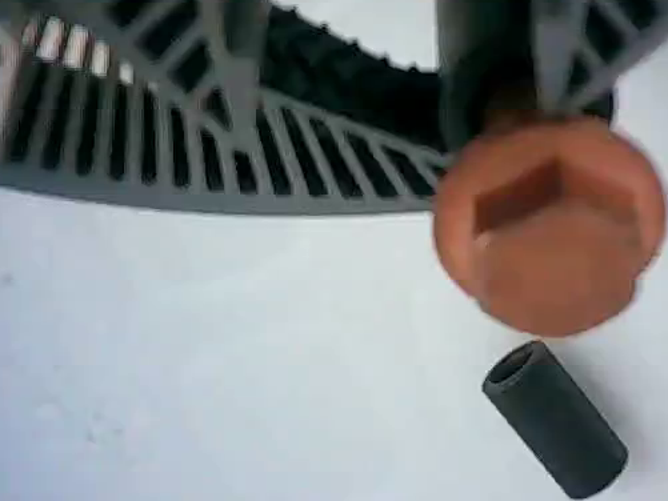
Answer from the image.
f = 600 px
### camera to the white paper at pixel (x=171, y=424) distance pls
~24.2cm

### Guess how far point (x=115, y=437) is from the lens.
~23.6cm

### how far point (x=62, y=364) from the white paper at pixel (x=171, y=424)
~5.0cm

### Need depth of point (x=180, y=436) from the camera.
~24.1cm

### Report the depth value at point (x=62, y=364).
~24.1cm

